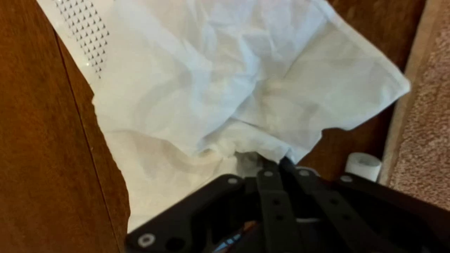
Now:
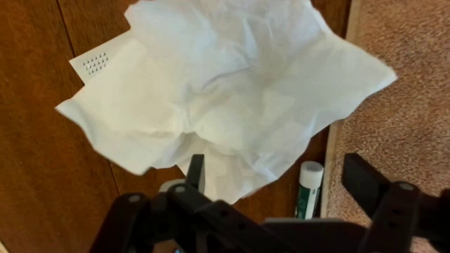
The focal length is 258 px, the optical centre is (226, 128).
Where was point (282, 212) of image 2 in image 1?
hidden
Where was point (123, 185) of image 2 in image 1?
[106, 178]
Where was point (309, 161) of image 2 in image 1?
[360, 153]
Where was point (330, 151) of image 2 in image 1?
[391, 141]
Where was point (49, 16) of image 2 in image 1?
out of view
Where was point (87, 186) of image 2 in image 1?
[59, 177]
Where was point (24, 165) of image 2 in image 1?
out of view
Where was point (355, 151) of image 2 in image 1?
[428, 142]
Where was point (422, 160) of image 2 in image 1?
out of view
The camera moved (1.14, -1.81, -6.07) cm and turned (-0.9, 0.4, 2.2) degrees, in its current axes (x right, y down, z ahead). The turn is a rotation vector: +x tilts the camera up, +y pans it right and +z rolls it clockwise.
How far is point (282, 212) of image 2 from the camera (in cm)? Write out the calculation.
In image 1: hidden, so can't triangulate
Estimated depth ≈ 25.2 cm
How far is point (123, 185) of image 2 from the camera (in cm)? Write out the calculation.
In image 1: (106, 178)
Lens distortion: small
Corrected for the turn = (106, 178) rotated by (0.9, -0.4, -2.2) degrees = (106, 179)
Parallax in x = 106 − 123 = -17 px
Pixels from centre = 106 − 226 = -120 px
Depth = (focal length × move right − pixels from centre × move ahead) ÷ parallax = (258 × 1.14 − (-120) × (-6.07)) ÷ (-17) = (294.12 − 728.4) ÷ (-17) = -434.28 ÷ (-17) = 25.5 cm
